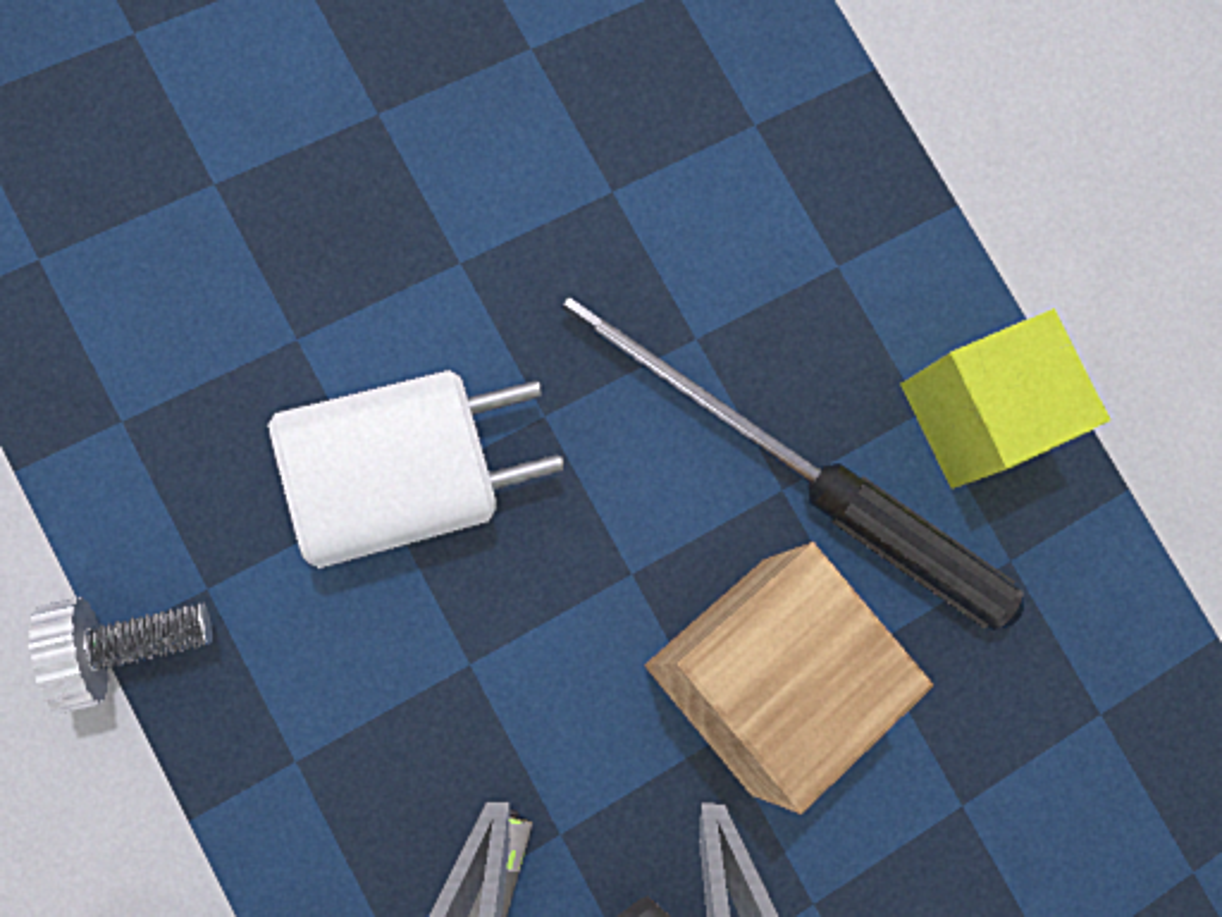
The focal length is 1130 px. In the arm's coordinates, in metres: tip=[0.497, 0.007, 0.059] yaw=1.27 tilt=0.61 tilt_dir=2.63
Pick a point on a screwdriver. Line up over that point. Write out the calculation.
Screwdriver: pixel (855, 505)
Going straight down, the gripper lands at: (532, 759)
Gap right in the picture ~ 0.077 m
Gap up in the picture ~ 0.062 m
Picture right, in the arm's axes = (cos(yaw), sin(yaw)) = (cos(1.27), sin(1.27)) = (0.296, 0.955)
Picture up, in the arm's axes = (-sin(yaw), cos(yaw)) = (-0.955, 0.296)
Move = gap right * picture right + gap up * picture up = 0.077 * (0.296, 0.955) + 0.062 * (-0.955, 0.296) = (-0.036, 0.092) m
New position = tip + move = (0.497, 0.007) + (-0.036, 0.092) = (0.461, 0.099) m
Length of the move = sqrt((-0.036)**2 + 0.092**2) = 0.099 m
Lined up to begin with (within 0.02 m)? 0.099 >= 0.02, so no
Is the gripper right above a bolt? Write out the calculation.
Bolt: pixel (91, 650)
Going straight down, the gripper lands at: (532, 759)
Gap right in the picture ~ -0.098 m
Gap up in the picture ~ 0.025 m
Picture right, in the arm's axes = (cos(yaw), sin(yaw)) = (cos(1.27), sin(1.27)) = (0.296, 0.955)
Picture up, in the arm's axes = (-sin(yaw), cos(yaw)) = (-0.955, 0.296)
Move = gap right * picture right + gap up * picture up = -0.098 * (0.296, 0.955) + 0.025 * (-0.955, 0.296) = (-0.053, -0.086) m
New position = tip + move = (0.497, 0.007) + (-0.053, -0.086) = (0.444, -0.079) m
Length of the move = sqrt((-0.053)**2 + (-0.086)**2) = 0.101 m
Lined up (within 0.02 m)? 0.101 >= 0.02, so no
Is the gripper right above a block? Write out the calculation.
Block: pixel (788, 677)
Going straight down, the gripper lands at: (532, 759)
Gap right in the picture ~ 0.050 m
Gap up in the picture ~ 0.020 m
Picture right, in the arm's axes = (cos(yaw), sin(yaw)) = (cos(1.27), sin(1.27)) = (0.296, 0.955)
Picture up, in the arm's axes = (-sin(yaw), cos(yaw)) = (-0.955, 0.296)
Move = gap right * picture right + gap up * picture up = 0.050 * (0.296, 0.955) + 0.020 * (-0.955, 0.296) = (-0.004, 0.054) m
New position = tip + move = (0.497, 0.007) + (-0.004, 0.054) = (0.493, 0.061) m
Length of the move = sqrt((-0.004)**2 + 0.054**2) = 0.054 m
Lined up (within 0.02 m)? 0.054 >= 0.02, so no
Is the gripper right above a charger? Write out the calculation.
Charger: pixel (392, 466)
Going straight down, the gripper lands at: (532, 759)
Gap right in the picture ~ -0.035 m
Gap up in the picture ~ 0.067 m
Picture right, in the arm's axes = (cos(yaw), sin(yaw)) = (cos(1.27), sin(1.27)) = (0.296, 0.955)
Picture up, in the arm's axes = (-sin(yaw), cos(yaw)) = (-0.955, 0.296)
Move = gap right * picture right + gap up * picture up = -0.035 * (0.296, 0.955) + 0.067 * (-0.955, 0.296) = (-0.074, -0.014) m
New position = tip + move = (0.497, 0.007) + (-0.074, -0.014) = (0.423, -0.007) m
Length of the move = sqrt((-0.074)**2 + (-0.014)**2) = 0.075 m
Lined up (within 0.02 m)? 0.075 >= 0.02, so no
